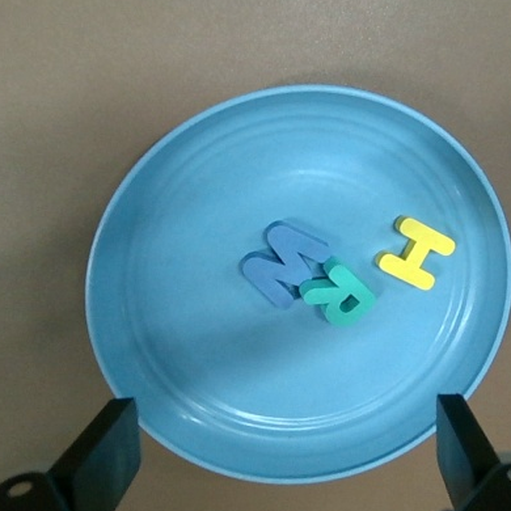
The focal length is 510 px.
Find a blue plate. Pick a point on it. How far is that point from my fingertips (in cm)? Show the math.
Where the fingertips would meet: pixel (289, 402), depth ~ 16.4 cm
Blue plate: pixel (229, 374), depth ~ 25.9 cm
Ahead = object depth - fingertip depth = 25.9 - 16.4 = 9.5 cm
Right of the fingertips ~ -3.6 cm
Down from the fingertips ~ 2.0 cm
Straight-line distance = sqrt(ahead**2 + right**2 + down**2) = sqrt(9.5**2 + (-3.6)**2 + 2.0**2) = 10.4 cm
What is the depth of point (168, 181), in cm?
22.4
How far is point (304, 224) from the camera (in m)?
0.246
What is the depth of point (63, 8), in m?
0.212
